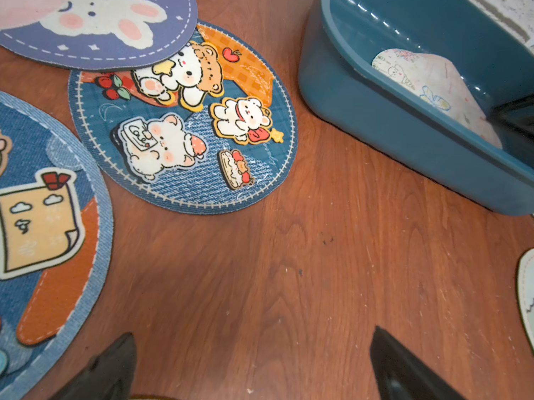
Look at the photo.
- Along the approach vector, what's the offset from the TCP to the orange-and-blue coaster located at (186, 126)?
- That'd be 12.7 cm.
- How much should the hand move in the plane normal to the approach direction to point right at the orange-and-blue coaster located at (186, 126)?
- You'd move 5.4 cm to the left and 5.3 cm up.
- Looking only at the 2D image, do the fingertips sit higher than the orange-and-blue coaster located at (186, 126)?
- No.
